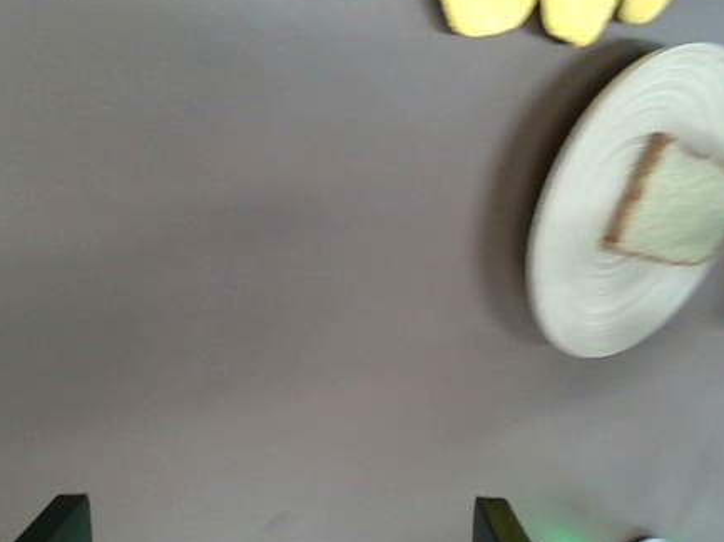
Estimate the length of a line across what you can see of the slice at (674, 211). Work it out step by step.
True size ≈ 10.7 cm
Edge pixels: (651, 259), (703, 156)
Size in the image = √((703 − 651)² + (259 − 156)²) = 115 px
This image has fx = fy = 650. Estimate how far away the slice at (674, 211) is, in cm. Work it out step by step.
Depth = focal length × true size ÷ size in the image = 650 × 10.7 ÷ 115 = 60.5 cm
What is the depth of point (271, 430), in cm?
51.4
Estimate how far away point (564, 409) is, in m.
0.734
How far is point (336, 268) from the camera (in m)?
0.485
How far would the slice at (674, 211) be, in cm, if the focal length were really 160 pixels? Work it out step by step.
Depth = focal length × true size ÷ size in the image = 160 × 10.7 ÷ 115 = 14.9 cm
